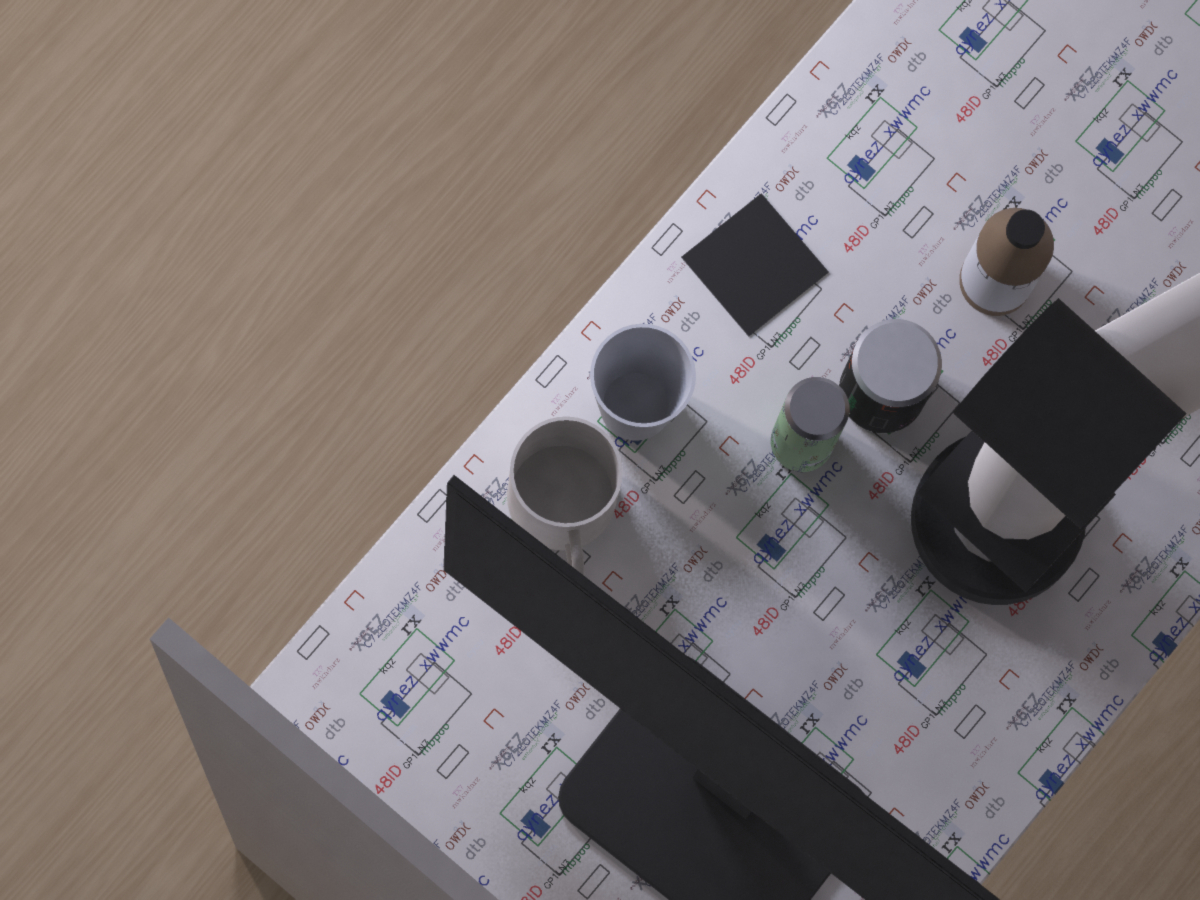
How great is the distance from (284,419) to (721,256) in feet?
3.076

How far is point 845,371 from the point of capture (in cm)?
323.5

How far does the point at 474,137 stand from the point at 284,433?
1.260 feet

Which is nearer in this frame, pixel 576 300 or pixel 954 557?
pixel 954 557

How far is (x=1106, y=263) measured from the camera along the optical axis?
3.322m

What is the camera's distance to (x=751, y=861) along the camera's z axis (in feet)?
10.469

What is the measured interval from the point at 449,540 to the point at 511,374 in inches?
46.86

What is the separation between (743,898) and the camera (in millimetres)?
3184

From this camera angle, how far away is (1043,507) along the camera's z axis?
289.4 centimetres

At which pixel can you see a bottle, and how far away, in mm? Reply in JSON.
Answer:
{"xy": [1006, 261], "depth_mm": 3176}

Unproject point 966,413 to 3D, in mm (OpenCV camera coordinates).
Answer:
(253, -25, 2683)

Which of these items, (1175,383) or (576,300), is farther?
(576,300)

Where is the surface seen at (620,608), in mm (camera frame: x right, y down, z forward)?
(14, 112, 2751)

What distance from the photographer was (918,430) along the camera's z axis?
10.773 ft

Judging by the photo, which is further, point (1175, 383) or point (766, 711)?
point (766, 711)

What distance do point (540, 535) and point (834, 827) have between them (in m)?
0.448

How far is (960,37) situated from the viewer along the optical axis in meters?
3.358

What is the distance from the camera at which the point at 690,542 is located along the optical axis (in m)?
3.254
